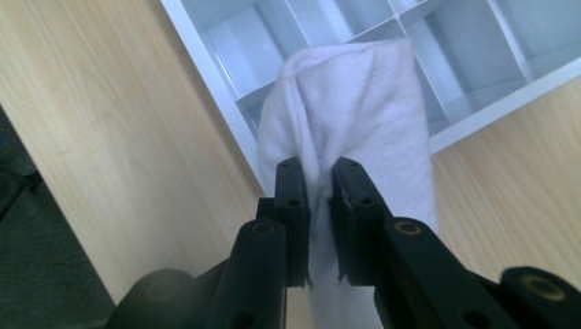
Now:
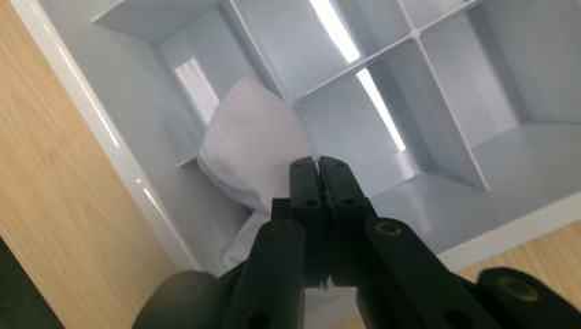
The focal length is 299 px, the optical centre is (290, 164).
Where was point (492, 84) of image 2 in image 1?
[444, 66]
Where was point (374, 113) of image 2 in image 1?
hidden
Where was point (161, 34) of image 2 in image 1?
[212, 21]
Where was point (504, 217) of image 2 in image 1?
[459, 120]
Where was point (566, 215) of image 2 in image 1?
[493, 115]
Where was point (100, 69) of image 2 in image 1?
[195, 24]
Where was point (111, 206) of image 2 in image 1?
[154, 158]
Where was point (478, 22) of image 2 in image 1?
[432, 25]
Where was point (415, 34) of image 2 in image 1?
[396, 17]
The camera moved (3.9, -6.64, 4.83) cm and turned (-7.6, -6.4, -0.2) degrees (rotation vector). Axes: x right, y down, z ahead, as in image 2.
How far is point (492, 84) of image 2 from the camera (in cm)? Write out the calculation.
In image 1: (444, 66)
Lens distortion: small
With the camera's turn undone = (444, 66) rotated by (7.6, 6.4, 0.2) degrees = (500, 12)
Shift in y = 12 - 84 = -72 px
Pixels from centre = 12 - 164 = -152 px
Depth = (focal length * move down - pixels from centre * move ahead) / shift = (299 * (-6.64) - (-152) * 4.83) / (-72) = (-1985.36 - (-734.16)) / (-72) = -1251.2 / (-72) = 17.4 cm
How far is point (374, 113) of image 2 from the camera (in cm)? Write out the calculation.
In image 1: hidden, so can't triangulate
Estimated depth ≈ 17.7 cm
